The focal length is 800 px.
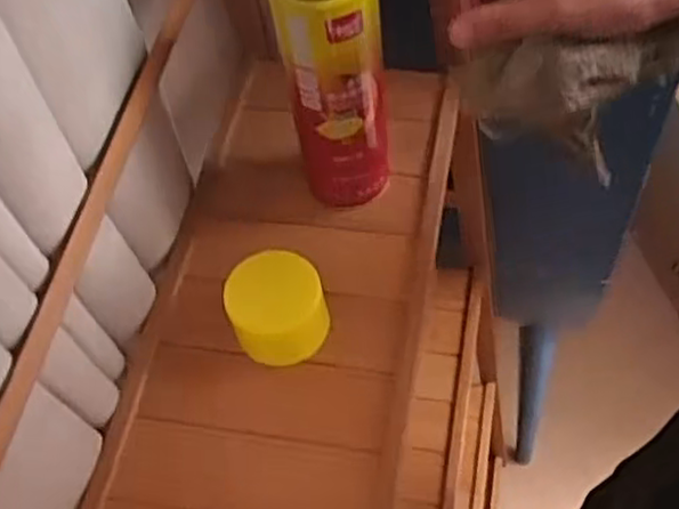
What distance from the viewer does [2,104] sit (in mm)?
402

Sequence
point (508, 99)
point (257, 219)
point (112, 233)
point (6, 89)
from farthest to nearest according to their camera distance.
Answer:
point (257, 219) → point (112, 233) → point (508, 99) → point (6, 89)

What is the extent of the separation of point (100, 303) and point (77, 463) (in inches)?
4.53

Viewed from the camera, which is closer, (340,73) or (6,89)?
(6,89)

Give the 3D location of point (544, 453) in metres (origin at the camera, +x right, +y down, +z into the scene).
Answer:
(0.403, 0.391, 1.553)

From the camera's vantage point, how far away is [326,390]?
0.577 meters

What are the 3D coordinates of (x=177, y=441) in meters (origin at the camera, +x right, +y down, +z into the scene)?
(-0.113, 0.131, 0.564)

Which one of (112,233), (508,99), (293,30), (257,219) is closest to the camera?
(508,99)

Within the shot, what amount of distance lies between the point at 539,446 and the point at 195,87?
111.8 cm

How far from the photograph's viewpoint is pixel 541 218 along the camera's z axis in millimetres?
881

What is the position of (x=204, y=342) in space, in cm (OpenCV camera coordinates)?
(-10.1, 6.7, 60.8)

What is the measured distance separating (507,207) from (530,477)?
87.1cm

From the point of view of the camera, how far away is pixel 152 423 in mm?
571

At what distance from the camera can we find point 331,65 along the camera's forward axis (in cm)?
52.6

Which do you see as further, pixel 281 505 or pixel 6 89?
pixel 281 505

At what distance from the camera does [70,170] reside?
47.4cm

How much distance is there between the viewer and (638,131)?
0.773 m

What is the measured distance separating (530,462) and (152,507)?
1.154 meters

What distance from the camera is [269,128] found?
714 mm

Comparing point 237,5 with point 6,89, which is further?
point 237,5

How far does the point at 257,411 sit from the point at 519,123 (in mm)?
270

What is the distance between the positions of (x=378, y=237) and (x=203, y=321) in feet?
0.497

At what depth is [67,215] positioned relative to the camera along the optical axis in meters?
0.480
